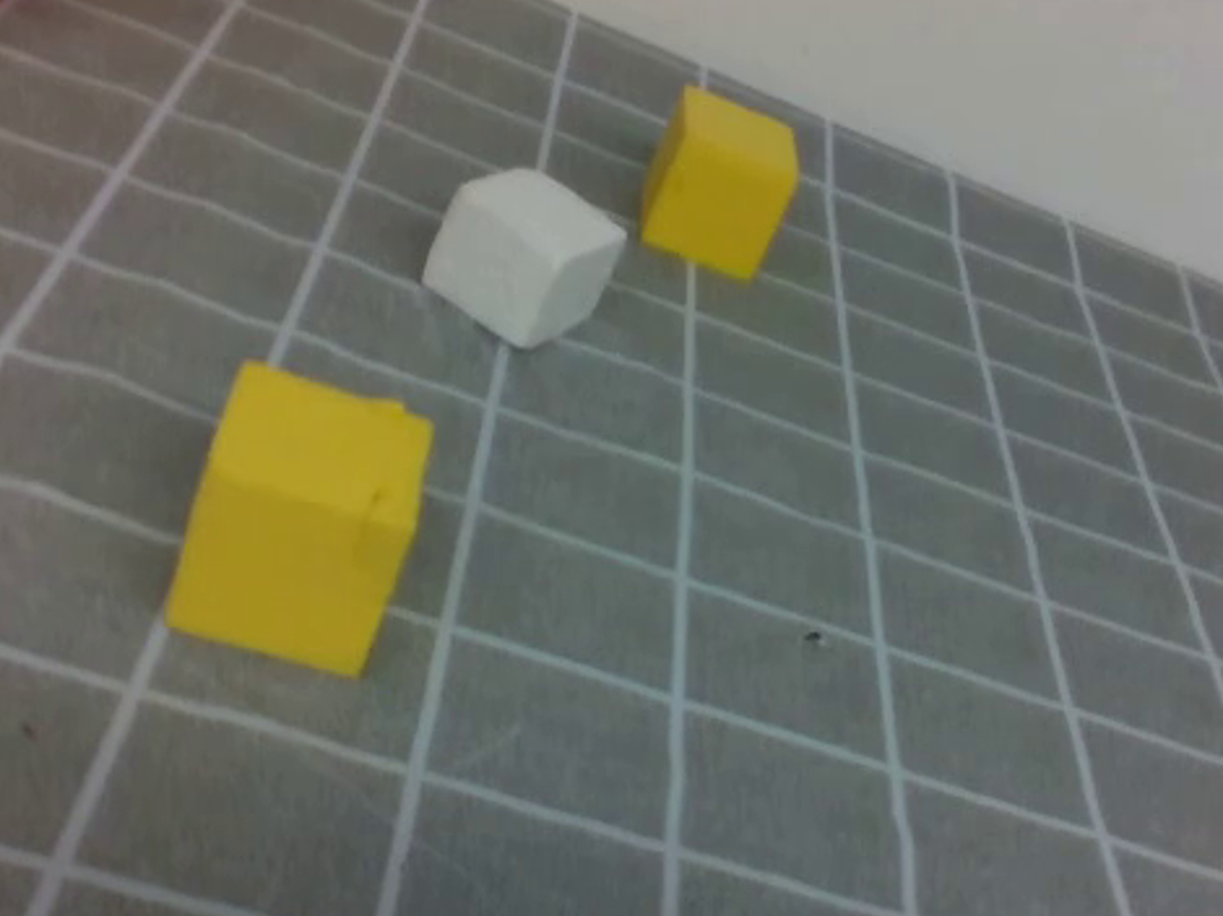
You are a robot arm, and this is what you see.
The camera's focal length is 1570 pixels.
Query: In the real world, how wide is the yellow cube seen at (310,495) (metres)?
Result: 0.03 metres
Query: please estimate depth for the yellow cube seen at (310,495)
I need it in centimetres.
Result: 25 centimetres
